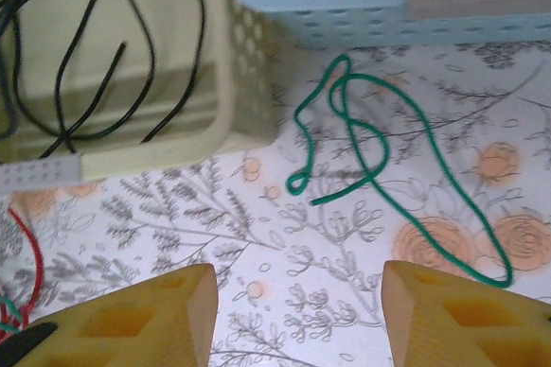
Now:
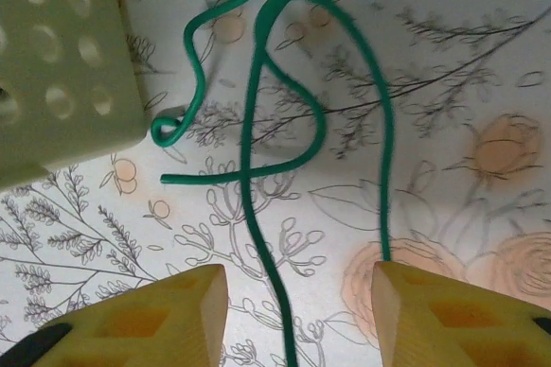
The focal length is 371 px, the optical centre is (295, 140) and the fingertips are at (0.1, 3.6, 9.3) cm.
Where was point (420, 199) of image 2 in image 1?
[446, 191]
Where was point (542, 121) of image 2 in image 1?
[518, 147]
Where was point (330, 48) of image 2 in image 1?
[395, 99]
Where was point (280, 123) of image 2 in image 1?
[360, 140]
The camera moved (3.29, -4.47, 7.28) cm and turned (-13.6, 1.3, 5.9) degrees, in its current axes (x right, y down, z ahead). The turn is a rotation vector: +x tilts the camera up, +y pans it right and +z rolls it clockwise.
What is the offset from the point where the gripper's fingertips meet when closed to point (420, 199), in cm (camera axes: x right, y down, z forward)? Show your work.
Same point in image 1: (446, 191)
Lens distortion: small
With the camera's turn undone = (446, 191) rotated by (13.6, -1.3, -5.9) degrees = (436, 87)
Shift in y = 87 - 199 = -112 px
Pixels from centre = 87 - 140 = -53 px
Depth = (focal length * move down - pixels from centre * move ahead) / shift = (371 * (-4.47) - (-53) * 7.28) / (-112) = (-1658.37 - (-385.84)) / (-112) = -1272.53 / (-112) = 11.4 cm
Right of the camera = (x - centre x) * depth / focal length = (420 - 295) * 11.4 / 371 = 3.8 cm
Down from the camera = (y - centre y) * depth / focal length = (199 - 140) * 11.4 / 371 = 1.8 cm
Offset = (right, down, depth) - fingertips = (3.8, 1.8, 11.4) - (0.1, 3.6, 9.3) = (3.7, -1.8, 2.1) cm
Would closing now pinch that exact spot? no
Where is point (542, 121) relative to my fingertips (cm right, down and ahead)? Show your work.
Same point in image 1: (518, 147)
Lens distortion: small
With the camera's turn undone = (518, 147) rotated by (13.6, -1.3, -5.9) degrees = (508, 35)
Shift in y = 35 - 121 = -86 px
Pixels from centre = 35 - 140 = -105 px
Depth = (focal length * move down - pixels from centre * move ahead) / shift = (371 * (-4.47) - (-105) * 7.28) / (-86) = (-1658.37 - (-764.4)) / (-86) = -893.97 / (-86) = 10.4 cm
Right of the camera = (x - centre x) * depth / focal length = (542 - 295) * 10.4 / 371 = 6.9 cm
Down from the camera = (y - centre y) * depth / focal length = (121 - 140) * 10.4 / 371 = -0.5 cm
Offset = (right, down, depth) - fingertips = (6.9, -0.5, 10.4) - (0.1, 3.6, 9.3) = (6.8, -4.1, 1.1) cm
Would closing now pinch that exact spot? no
